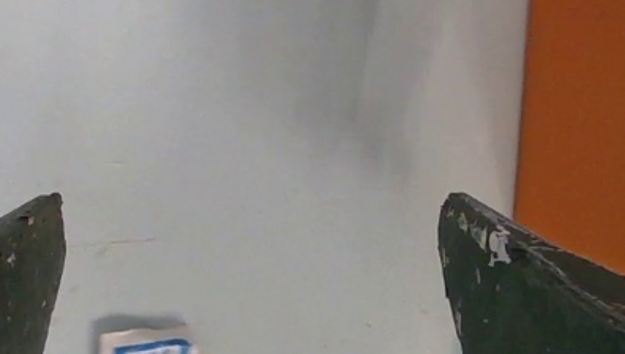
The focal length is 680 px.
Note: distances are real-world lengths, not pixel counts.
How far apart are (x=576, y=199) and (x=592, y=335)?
41.6cm

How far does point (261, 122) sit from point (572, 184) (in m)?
0.245

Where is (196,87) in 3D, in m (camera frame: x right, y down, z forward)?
(-0.054, -0.041, 0.310)

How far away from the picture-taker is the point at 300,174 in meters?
0.366

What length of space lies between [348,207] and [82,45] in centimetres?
18.5

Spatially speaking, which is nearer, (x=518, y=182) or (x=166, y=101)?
(x=166, y=101)

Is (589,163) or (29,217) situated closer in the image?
(29,217)

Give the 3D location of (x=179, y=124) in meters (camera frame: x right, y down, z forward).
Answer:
(-0.062, -0.024, 0.308)

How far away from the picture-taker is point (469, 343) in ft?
0.438

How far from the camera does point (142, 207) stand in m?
0.303

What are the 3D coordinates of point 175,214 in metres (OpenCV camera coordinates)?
(-0.064, 0.017, 0.316)

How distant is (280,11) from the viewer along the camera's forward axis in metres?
0.335

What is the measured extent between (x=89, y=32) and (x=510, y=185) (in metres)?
0.344

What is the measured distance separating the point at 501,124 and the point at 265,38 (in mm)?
222

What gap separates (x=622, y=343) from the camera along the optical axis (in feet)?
0.260

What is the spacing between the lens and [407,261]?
444mm

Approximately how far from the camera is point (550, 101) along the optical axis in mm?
481

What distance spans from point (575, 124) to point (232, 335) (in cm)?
27.1

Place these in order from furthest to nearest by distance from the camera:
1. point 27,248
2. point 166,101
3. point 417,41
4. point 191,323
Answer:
1. point 417,41
2. point 191,323
3. point 166,101
4. point 27,248

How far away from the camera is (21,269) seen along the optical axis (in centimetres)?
11.9

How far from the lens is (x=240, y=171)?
33.7cm

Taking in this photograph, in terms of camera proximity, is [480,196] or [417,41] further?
[480,196]

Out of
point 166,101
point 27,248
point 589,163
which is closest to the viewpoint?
point 27,248
